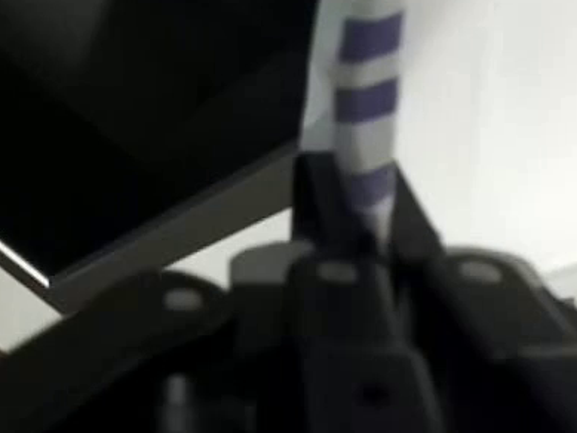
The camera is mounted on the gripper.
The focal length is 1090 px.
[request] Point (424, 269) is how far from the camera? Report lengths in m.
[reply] 0.135 m
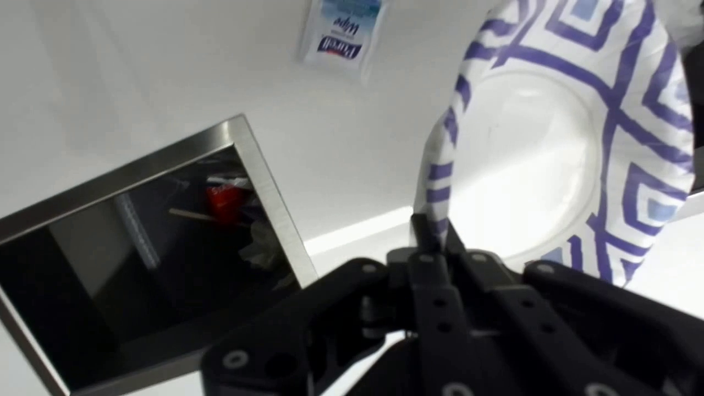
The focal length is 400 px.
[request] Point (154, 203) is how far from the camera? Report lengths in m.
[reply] 0.334 m
